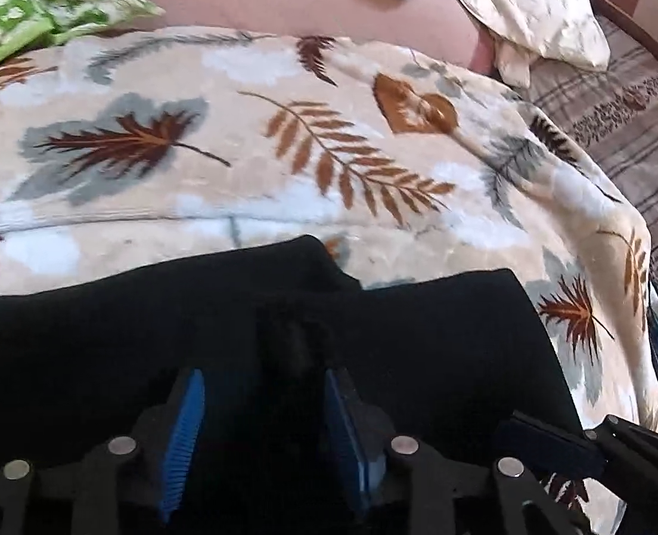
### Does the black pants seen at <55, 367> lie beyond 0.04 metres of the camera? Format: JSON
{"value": true}

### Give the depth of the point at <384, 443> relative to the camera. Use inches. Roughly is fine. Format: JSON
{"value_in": 3}

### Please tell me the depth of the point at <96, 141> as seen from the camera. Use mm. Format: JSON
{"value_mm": 209}

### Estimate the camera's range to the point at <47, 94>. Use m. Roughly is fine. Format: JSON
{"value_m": 0.22}

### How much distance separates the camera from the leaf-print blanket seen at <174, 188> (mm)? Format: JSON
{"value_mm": 197}

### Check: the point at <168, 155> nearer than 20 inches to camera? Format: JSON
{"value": true}

